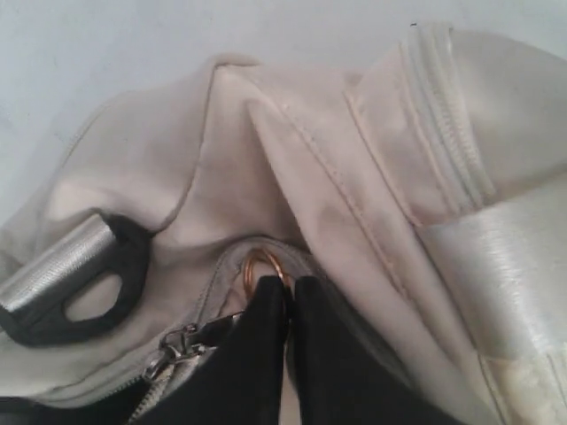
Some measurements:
1. In terms of distance from the camera, does the spot at pixel (253, 354) exceed the spot at pixel (105, 90)?
no
2. What's the range from the camera to the spot at pixel (393, 382)? Tell me briefly.
70 mm, roughly.
3. Could you estimate how far the spot at pixel (269, 402) is from the camera? Tell me briefly.
65 mm or so.
4. How far off is the spot at pixel (323, 396) from whoever took this picture? Tell me briefly.
The spot at pixel (323, 396) sits about 66 mm away.
